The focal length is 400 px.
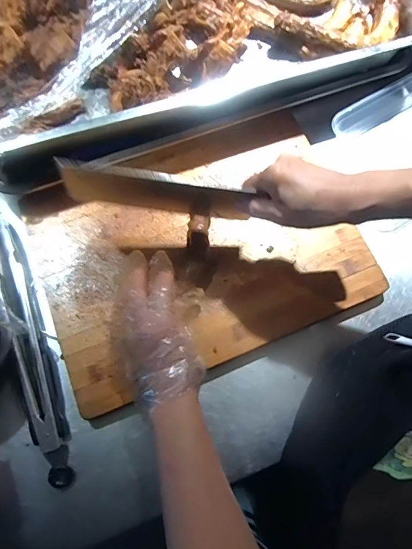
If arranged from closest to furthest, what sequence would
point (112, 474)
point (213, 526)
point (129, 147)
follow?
point (213, 526)
point (112, 474)
point (129, 147)

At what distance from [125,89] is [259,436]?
1.397 ft

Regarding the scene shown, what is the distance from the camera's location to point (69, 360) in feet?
1.43

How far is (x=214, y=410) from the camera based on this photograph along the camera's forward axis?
0.44m

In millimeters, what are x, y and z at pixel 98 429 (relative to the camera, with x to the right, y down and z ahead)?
(-119, 172, 439)

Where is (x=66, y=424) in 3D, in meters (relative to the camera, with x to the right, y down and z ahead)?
(-0.154, 0.165, 0.437)

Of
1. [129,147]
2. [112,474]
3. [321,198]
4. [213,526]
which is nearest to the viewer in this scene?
[213,526]

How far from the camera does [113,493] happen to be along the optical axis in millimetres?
422

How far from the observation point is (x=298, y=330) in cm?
46.1

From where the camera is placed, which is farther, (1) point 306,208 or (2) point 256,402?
(2) point 256,402

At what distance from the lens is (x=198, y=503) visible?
0.998 ft

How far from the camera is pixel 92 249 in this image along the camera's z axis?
1.559 ft

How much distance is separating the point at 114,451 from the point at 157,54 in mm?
467

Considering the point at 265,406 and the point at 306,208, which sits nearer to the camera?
the point at 306,208

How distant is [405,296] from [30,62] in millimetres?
549

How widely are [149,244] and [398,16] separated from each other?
43.2 centimetres

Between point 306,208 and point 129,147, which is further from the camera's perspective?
point 129,147

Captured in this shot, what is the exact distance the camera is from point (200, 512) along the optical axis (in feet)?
0.98

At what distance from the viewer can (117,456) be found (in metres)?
0.43

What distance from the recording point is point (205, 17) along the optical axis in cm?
52.1

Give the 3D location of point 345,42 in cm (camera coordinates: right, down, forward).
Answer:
(17.6, -29.4, 50.0)

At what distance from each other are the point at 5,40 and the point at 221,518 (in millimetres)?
548

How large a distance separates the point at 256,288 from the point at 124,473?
25.0cm
